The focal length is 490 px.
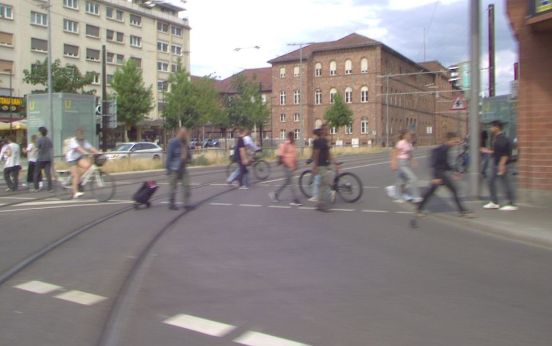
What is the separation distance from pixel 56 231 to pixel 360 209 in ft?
21.4

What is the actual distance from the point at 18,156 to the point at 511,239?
13.2 meters

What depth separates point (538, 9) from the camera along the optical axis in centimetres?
990

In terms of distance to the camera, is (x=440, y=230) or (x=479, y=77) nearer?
(x=440, y=230)

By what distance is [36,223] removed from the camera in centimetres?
874

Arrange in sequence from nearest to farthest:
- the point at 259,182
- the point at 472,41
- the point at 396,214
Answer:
the point at 396,214, the point at 472,41, the point at 259,182

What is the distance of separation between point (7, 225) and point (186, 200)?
3694mm

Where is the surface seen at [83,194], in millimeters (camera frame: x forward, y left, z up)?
(12038, 4828, -522)

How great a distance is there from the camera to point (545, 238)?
8.04 metres

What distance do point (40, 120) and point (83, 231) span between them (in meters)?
25.4

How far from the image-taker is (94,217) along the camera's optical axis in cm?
956

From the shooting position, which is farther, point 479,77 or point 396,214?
point 479,77

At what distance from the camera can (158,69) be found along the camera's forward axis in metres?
68.5

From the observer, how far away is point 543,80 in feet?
35.8

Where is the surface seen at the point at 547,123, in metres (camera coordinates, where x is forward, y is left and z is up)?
(10.94, -5.68, 1.03)

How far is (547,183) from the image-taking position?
434 inches

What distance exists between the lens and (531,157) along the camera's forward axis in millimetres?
11237

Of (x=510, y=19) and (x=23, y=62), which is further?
(x=23, y=62)

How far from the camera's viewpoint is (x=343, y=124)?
72.2 meters

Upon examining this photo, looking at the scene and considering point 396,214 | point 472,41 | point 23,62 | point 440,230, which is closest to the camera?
point 440,230

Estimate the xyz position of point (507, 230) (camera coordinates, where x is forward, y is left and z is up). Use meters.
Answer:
(8.72, -3.83, -0.89)

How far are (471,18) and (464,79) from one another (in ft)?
4.51

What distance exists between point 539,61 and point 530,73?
29cm
